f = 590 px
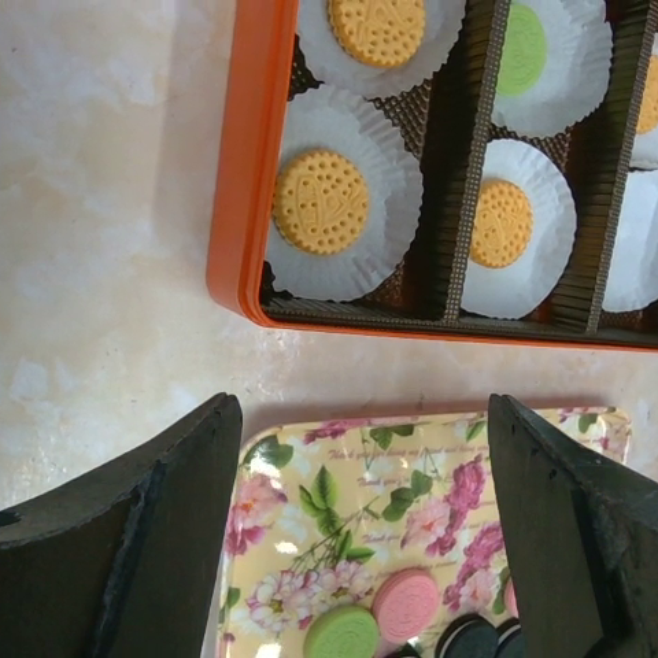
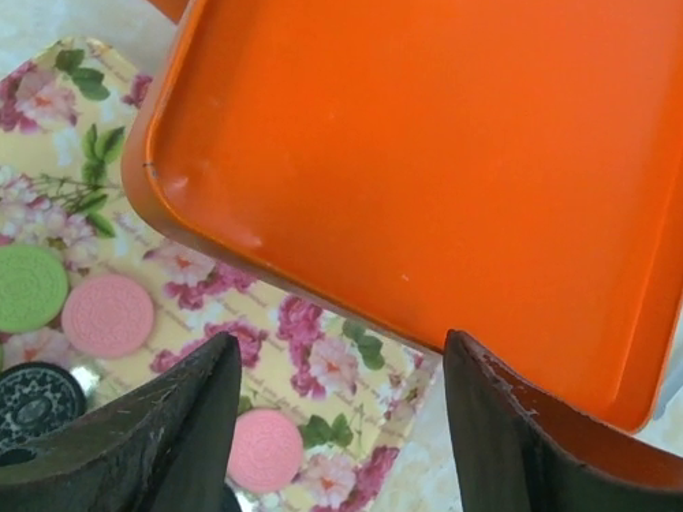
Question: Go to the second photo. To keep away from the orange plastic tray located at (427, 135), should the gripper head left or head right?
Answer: left

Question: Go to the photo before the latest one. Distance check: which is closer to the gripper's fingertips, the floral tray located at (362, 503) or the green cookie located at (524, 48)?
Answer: the floral tray

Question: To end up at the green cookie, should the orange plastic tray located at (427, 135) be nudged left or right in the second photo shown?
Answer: left

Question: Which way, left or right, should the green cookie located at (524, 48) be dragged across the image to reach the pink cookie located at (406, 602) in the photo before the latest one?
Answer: left

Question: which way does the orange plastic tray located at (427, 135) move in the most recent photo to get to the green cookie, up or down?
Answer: down

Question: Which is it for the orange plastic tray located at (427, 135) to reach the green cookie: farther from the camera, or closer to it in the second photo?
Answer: farther

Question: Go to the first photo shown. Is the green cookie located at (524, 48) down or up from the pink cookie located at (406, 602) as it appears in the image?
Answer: up

